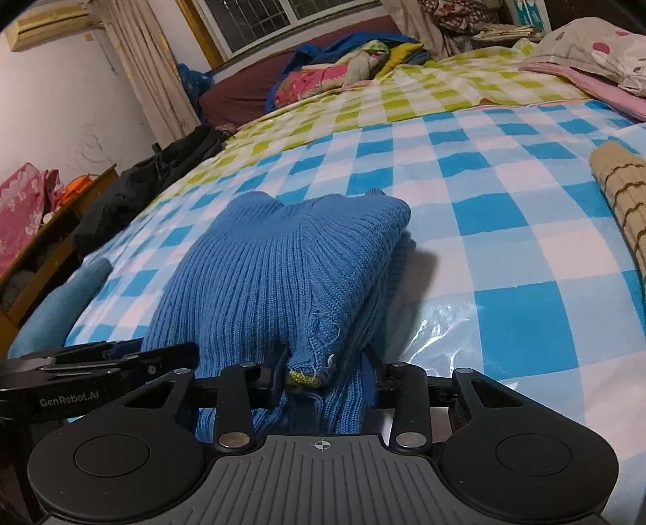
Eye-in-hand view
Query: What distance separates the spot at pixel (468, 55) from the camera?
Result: 75.9 centimetres
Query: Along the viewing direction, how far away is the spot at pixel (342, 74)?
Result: 125.2 centimetres
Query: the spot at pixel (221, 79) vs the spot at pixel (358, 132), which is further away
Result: The spot at pixel (221, 79)
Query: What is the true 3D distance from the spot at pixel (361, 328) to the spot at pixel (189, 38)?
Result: 256.9 centimetres
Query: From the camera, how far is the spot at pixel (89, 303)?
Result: 40.5 centimetres
